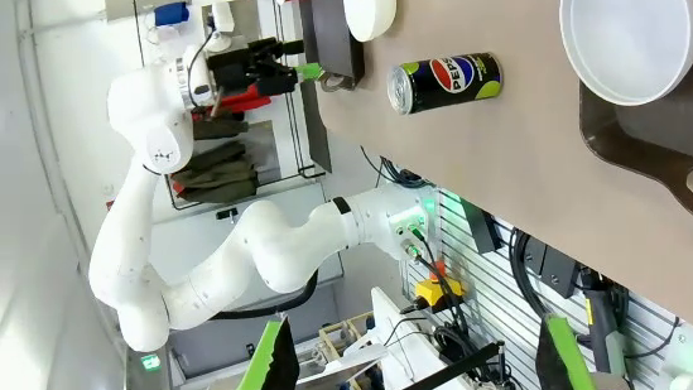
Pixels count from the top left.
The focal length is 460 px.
the lying-looking can size along longest axis (centimeters):
12
the lying-looking can physical width (centimeters):
5
farther from lens, the white bowl @ (629, 17) or the lying-looking can:
lying-looking can
